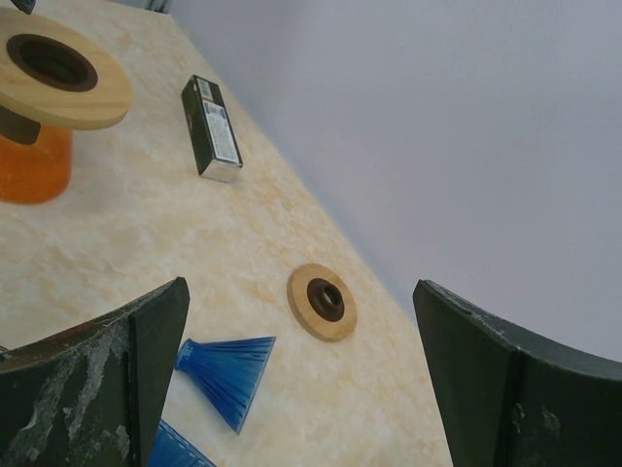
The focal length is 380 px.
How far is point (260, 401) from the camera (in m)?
0.407
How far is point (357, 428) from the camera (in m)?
0.469
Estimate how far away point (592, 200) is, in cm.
50.9
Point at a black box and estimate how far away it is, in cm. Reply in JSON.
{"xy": [215, 145], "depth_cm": 54.1}
